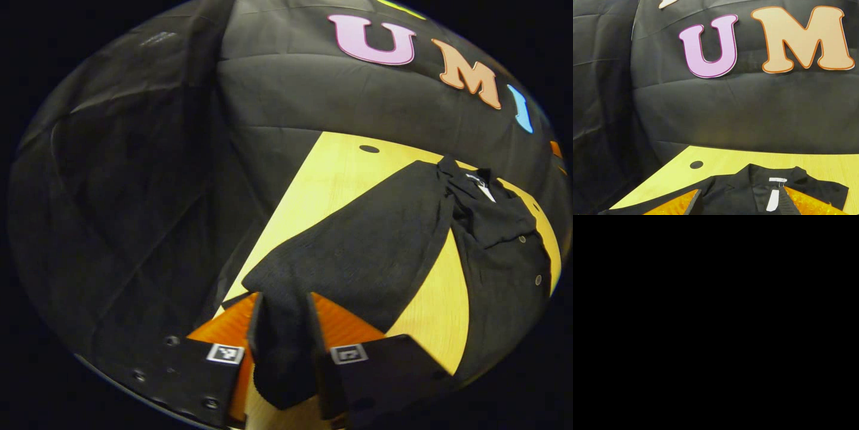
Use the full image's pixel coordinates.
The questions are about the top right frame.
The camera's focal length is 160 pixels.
- What is the depth value of the surface at (714, 32), in m? No need to be exact. Use a full sentence.
- The surface at (714, 32) sits 0.65 m from the camera.
- Guess how far the surface at (614, 213) is from the lens. Report lengths in m. No need to be exact. Use a full sentence.
- The camera sees the surface at (614, 213) at a depth of 0.32 m.
- Depth of the surface at (762, 191) from the viewer, in m? No need to be exact. Use a full sentence.
- The estimated depth of the surface at (762, 191) from the camera is 0.37 m.
- Am I right that the surface at (671, 65) is closer to the camera than the surface at (650, 108), or not? Write 1 for yes and 0 for no.
- 1
- Please tell me the depth of the surface at (654, 155) as seen from the camera. Report lengths in m. No need to be exact. Use a full sentence.
- From the lens, the surface at (654, 155) is about 1.03 m away.
- Find the depth of the surface at (628, 38). Report lengths in m. No need to be exact. Use a full sentence.
- The z-distance from the camera to the surface at (628, 38) is 0.91 m.
- I want to know how far the surface at (654, 155) is from the surface at (714, 32). Report lengths in m. No need to be exact. Use a full sentence.
- Taking depth into account, the surface at (654, 155) and the surface at (714, 32) are 0.93 m apart.
- Roughly how far is the surface at (614, 213) from the surface at (628, 38) in the actual scene, in m? No need to be exact. Use a full sentence.
- A straight line from the surface at (614, 213) to the surface at (628, 38) would be 1.12 m long.
